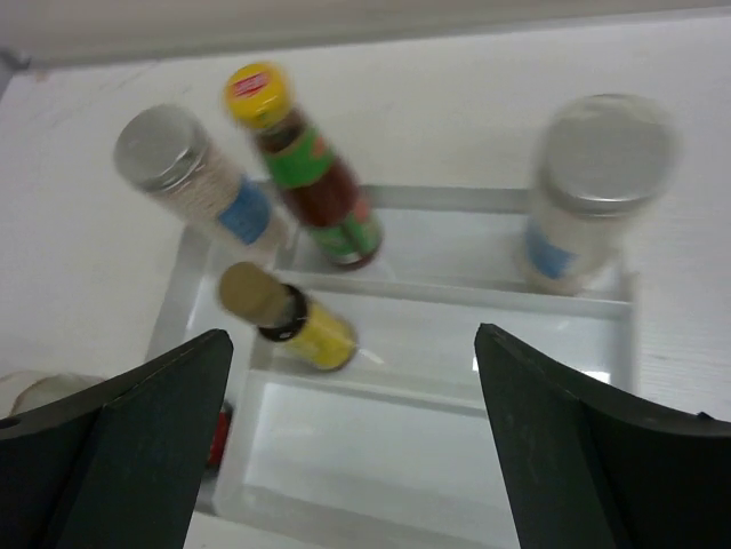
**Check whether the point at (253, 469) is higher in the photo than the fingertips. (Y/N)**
N

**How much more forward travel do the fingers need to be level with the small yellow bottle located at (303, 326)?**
7 cm

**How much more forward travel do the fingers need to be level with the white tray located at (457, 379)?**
8 cm

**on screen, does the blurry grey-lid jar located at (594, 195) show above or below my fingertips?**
above

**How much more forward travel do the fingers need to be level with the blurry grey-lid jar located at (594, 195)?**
8 cm

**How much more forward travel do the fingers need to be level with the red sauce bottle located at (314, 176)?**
13 cm

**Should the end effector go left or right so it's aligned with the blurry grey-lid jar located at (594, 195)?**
right

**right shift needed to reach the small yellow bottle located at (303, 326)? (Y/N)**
N

